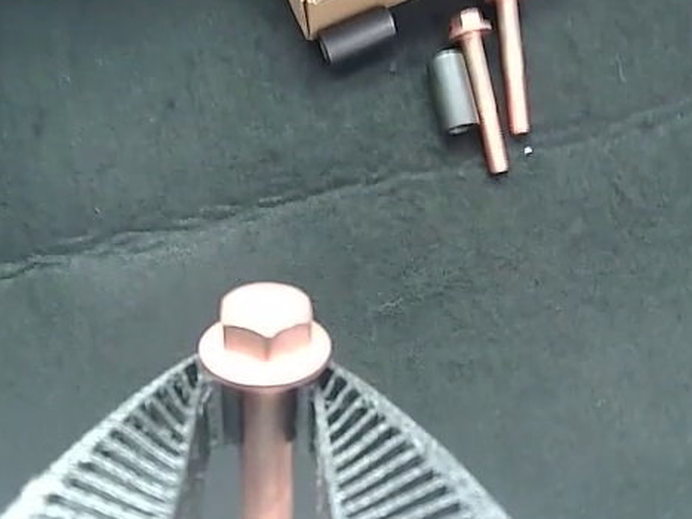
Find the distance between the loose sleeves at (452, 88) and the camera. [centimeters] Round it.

~31 cm.

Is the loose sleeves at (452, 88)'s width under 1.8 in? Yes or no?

Yes.

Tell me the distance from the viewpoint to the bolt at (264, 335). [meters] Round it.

~0.11 m.

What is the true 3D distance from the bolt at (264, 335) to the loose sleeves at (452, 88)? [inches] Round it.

~9 in.

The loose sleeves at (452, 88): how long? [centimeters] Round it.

~4 cm.

